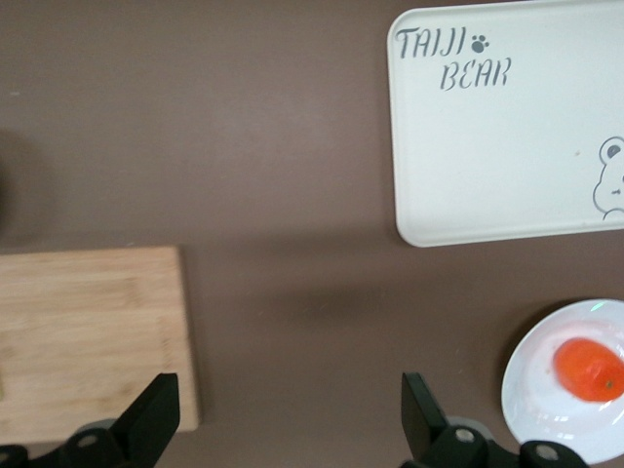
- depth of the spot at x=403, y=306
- 47.9 cm
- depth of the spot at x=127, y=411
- 12.0 cm
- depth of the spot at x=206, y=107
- 43.0 cm
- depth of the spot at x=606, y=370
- 44.8 cm
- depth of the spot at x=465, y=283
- 47.8 cm
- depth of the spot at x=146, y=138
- 43.2 cm
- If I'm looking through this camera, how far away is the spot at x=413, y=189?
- 45.5 cm
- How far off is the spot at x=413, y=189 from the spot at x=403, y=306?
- 14.8 cm
